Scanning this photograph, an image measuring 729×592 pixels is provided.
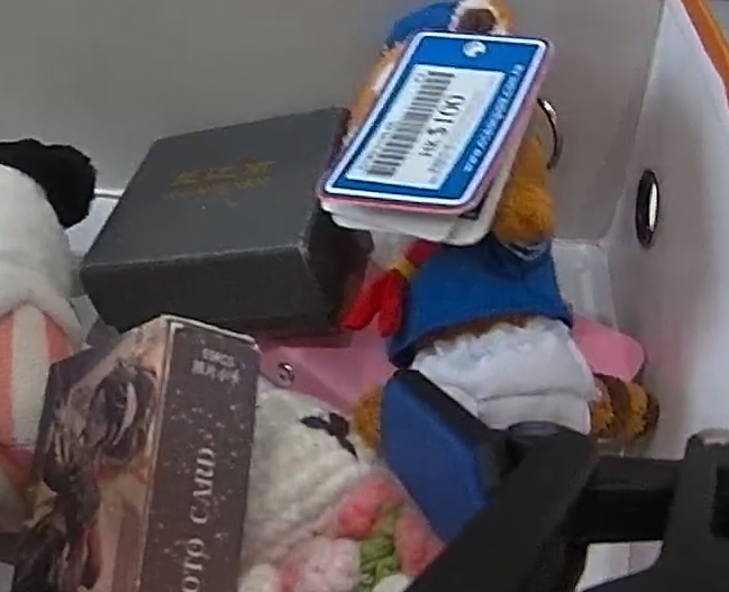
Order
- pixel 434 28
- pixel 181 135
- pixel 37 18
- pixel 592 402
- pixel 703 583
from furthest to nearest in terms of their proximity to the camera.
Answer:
pixel 181 135 → pixel 37 18 → pixel 434 28 → pixel 592 402 → pixel 703 583

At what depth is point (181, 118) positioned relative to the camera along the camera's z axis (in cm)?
28.1

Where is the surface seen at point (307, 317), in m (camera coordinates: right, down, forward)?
(-0.016, 0.006, 0.234)

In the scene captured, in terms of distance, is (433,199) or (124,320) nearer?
(433,199)

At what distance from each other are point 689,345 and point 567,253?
3.86 inches

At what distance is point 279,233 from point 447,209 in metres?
0.066

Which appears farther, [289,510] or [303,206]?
[303,206]

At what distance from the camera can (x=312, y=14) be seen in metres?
0.246

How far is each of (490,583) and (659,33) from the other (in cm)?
21.1

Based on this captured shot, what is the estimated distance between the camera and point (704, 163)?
0.202m

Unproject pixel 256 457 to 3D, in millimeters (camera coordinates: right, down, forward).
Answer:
(-22, 34, 173)

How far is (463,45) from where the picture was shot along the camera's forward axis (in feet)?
0.667

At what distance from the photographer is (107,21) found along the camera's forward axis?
10.02 inches

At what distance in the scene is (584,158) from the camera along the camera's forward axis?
27.5 cm

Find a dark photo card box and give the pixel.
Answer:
(151,471)

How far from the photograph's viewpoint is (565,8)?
236mm

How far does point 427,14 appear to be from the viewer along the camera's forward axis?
23.0 centimetres
